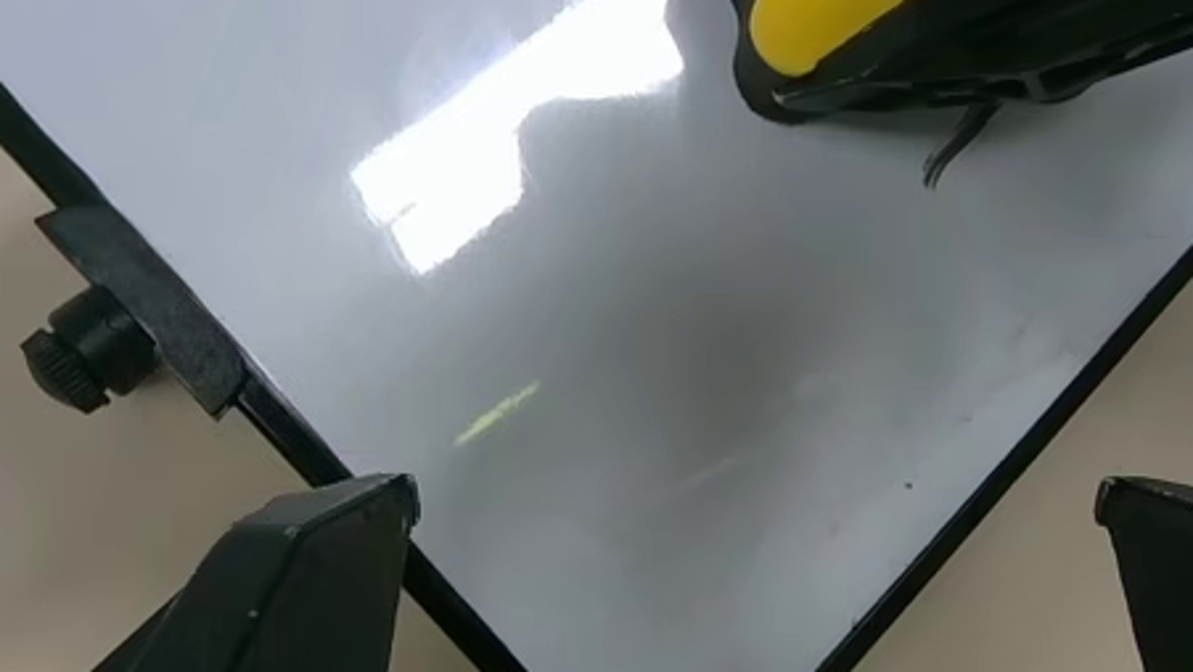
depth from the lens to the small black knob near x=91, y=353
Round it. 0.13 m.
